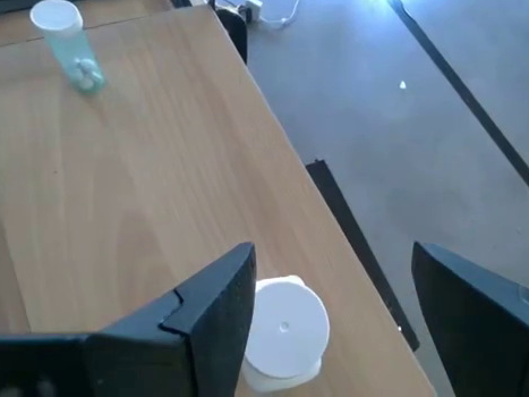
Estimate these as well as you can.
The small white-capped bottle at pixel (57, 18): lateral and vertical shift needed to align the TCP? Reply in plain English.
Answer:
Move 0.159 m left and 0.078 m up.
How far away along the pointing direction is the small white-capped bottle at pixel (57, 18) from the gripper fingertips? Reply in plain English.
Answer:
It's 0.144 m.
